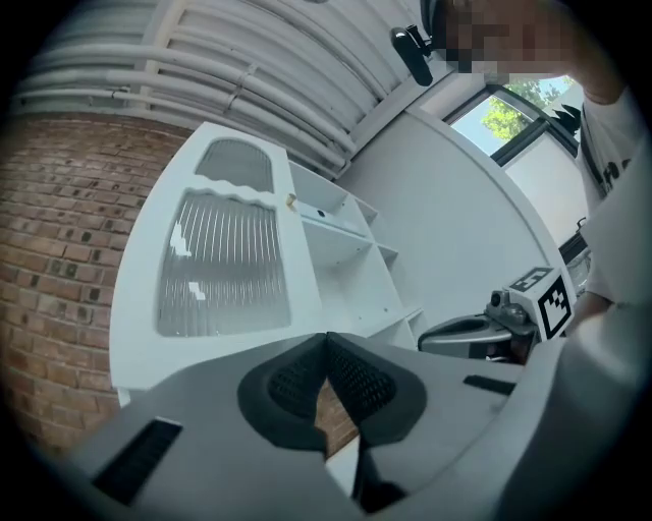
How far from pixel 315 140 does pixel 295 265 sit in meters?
1.215

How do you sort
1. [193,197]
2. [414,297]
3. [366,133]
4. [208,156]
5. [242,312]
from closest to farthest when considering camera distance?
[242,312] → [193,197] → [208,156] → [414,297] → [366,133]

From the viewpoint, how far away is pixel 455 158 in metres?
0.787

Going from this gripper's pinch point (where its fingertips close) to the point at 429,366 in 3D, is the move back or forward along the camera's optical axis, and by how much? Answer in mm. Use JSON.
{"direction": "back", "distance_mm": 58}

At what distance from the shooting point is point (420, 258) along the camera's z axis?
961mm

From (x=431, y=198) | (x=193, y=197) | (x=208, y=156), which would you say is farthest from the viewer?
(x=431, y=198)

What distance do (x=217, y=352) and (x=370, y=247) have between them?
0.642 m

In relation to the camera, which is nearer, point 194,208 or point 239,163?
point 194,208

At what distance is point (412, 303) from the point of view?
784mm

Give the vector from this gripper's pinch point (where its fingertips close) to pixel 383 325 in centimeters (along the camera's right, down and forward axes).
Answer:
(16.2, 15.4, 31.8)

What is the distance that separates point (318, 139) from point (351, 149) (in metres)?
0.506

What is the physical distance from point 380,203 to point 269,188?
43.33 inches

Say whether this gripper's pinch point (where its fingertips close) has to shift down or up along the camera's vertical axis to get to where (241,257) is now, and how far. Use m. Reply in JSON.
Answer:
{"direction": "up", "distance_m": 0.052}

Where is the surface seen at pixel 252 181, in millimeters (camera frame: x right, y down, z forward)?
(-182, -183, 329)

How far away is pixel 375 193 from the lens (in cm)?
127.4

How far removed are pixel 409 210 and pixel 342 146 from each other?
77.4cm

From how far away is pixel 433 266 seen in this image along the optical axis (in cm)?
89.3

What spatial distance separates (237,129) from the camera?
0.817m

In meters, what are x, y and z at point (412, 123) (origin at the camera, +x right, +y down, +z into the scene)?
(0.760, -1.203, 1.018)

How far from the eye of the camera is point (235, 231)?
25.3cm

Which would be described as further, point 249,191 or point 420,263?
point 420,263

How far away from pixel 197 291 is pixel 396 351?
0.784 feet

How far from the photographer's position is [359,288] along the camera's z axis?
2.298 feet

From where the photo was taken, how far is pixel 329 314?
2.096 feet

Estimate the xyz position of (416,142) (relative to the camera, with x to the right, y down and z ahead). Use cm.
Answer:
(73.8, -95.3, 100.2)

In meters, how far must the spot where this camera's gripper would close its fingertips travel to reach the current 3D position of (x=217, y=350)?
0.160

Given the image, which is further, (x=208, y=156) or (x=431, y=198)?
(x=431, y=198)
